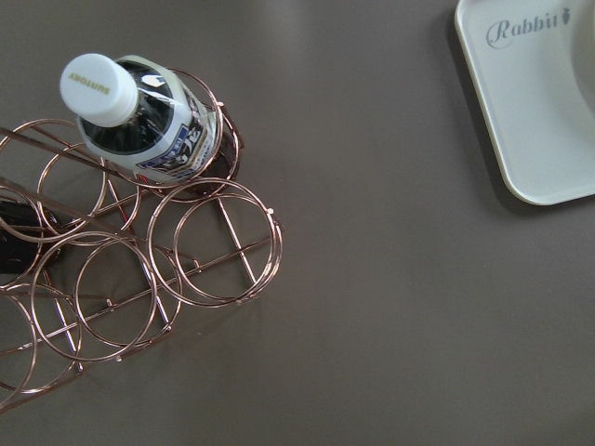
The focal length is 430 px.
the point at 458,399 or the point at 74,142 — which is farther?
the point at 74,142

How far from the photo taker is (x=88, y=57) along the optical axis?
20.5cm

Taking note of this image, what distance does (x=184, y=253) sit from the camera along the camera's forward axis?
405mm

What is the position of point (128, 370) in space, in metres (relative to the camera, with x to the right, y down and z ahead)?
(-0.154, 0.132, 0.395)

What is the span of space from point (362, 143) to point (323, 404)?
0.24m

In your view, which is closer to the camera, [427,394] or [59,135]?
[427,394]

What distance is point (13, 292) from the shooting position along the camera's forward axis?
40.2cm

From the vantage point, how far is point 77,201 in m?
0.41

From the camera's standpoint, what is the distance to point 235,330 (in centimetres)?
39.6

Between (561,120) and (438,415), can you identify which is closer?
(438,415)

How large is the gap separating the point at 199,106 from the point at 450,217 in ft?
0.82

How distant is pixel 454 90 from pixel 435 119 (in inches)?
1.34

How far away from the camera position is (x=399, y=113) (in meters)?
0.41

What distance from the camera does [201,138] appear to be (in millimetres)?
278

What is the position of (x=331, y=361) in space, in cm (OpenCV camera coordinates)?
(3.0, 12.3, 39.1)

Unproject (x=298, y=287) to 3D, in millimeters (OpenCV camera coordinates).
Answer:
(1, 57, 399)

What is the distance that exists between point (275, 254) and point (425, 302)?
5.66 inches

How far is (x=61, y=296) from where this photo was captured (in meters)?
0.40

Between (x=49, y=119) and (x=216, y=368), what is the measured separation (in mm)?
289

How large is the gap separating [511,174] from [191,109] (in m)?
0.30

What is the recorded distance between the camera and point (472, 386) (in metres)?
0.39
